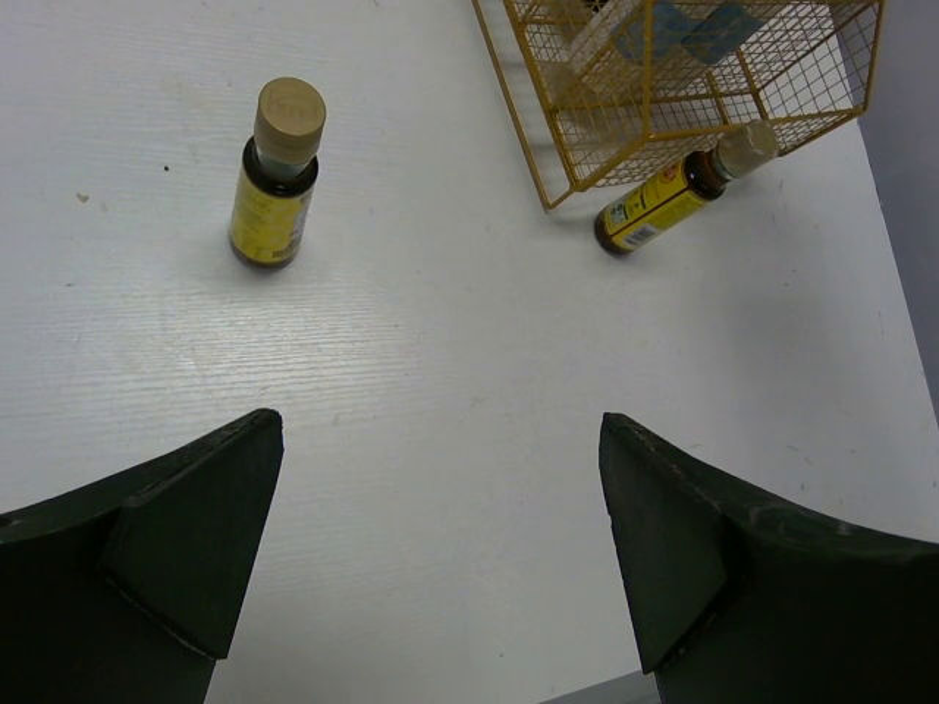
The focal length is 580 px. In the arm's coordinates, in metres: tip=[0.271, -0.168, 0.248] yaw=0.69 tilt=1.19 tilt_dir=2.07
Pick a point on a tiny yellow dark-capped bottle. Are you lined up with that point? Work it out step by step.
Tiny yellow dark-capped bottle: pixel (279, 157)
Spot straight below the gripper: (293, 473)
Error right in the image ≈ -0.038 m
Error up in the image ≈ 0.128 m
Image right, in the arm's axes = (cos(yaw), sin(yaw)) = (cos(0.69), sin(0.69)) = (0.771, 0.637)
Image up, in the arm's axes = (-sin(yaw), cos(yaw)) = (-0.637, 0.771)
Move = error right * image right + error up * image up = -0.038 * (0.771, 0.637) + 0.128 * (-0.637, 0.771) = (-0.111, 0.074) m
New position = tip + move = (0.271, -0.168) + (-0.111, 0.074) = (0.160, -0.094) m
Length of the move = sqrt((-0.111)^2 + 0.074^2) = 0.133 m
Lined up (within 0.02 m)? 0.133 >= 0.02, so no
